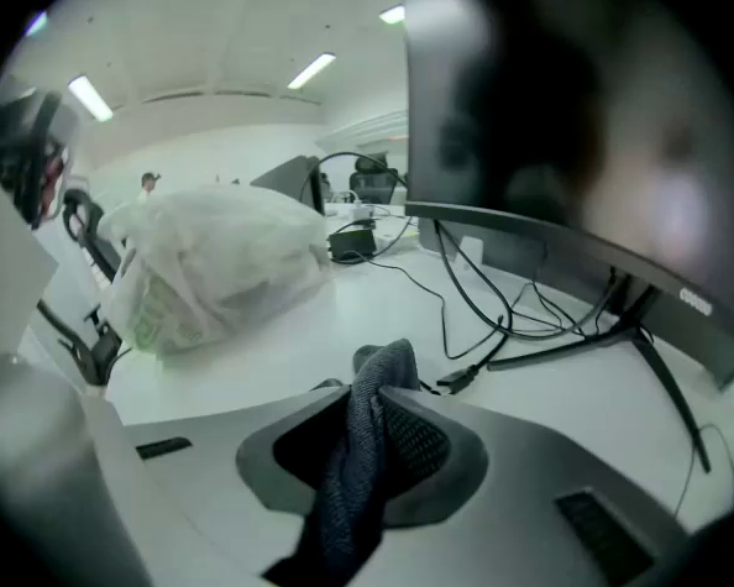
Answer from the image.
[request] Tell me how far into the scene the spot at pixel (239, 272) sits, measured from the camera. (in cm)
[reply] 18.2
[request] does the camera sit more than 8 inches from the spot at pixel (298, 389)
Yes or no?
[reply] no
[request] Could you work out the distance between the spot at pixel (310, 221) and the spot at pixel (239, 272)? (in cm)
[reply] 11.8
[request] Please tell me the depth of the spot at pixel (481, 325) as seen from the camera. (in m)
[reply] 0.192
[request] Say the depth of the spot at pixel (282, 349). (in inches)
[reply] 7.3
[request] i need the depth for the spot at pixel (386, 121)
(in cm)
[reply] 256.6
